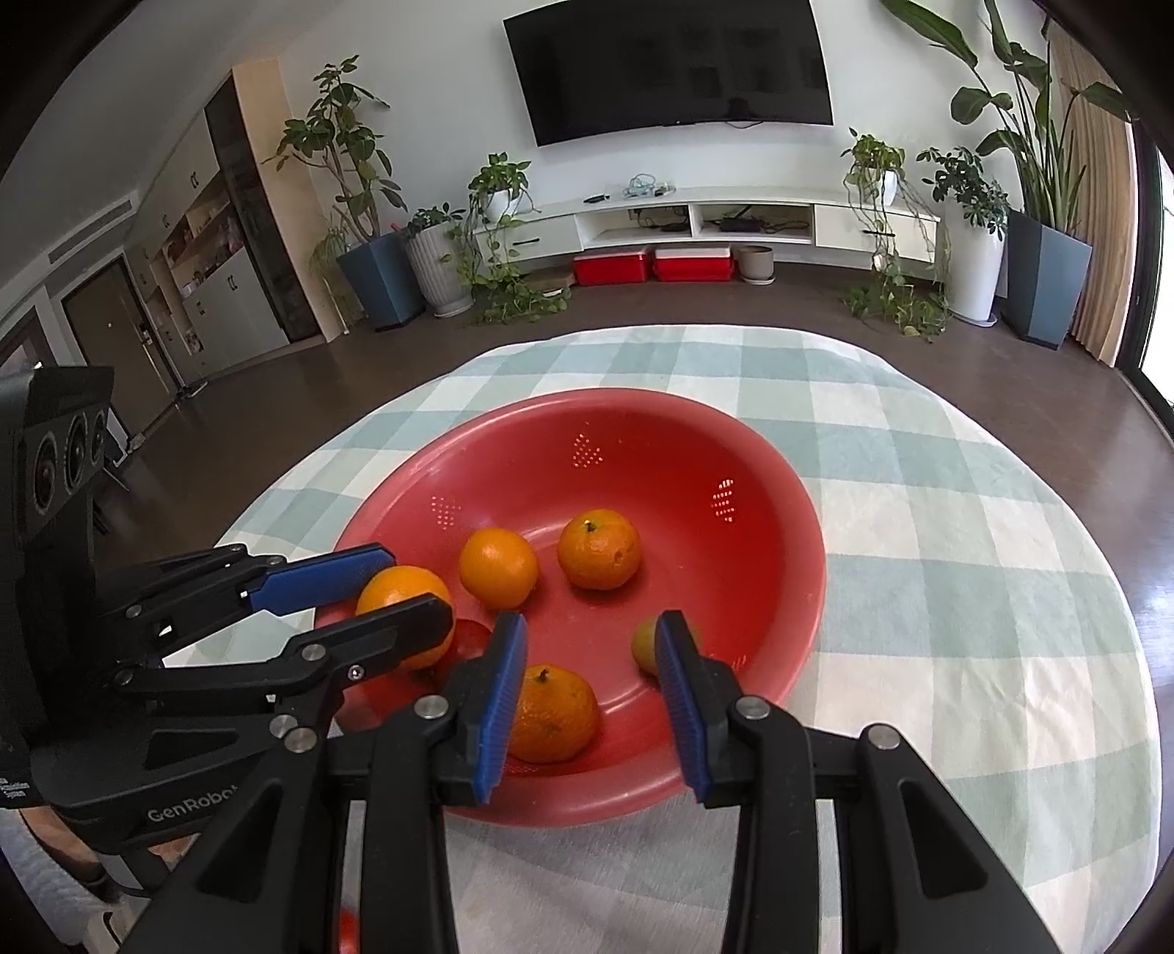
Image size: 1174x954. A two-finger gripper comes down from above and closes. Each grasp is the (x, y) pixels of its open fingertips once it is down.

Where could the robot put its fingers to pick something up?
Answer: [[586, 635], [633, 508]]

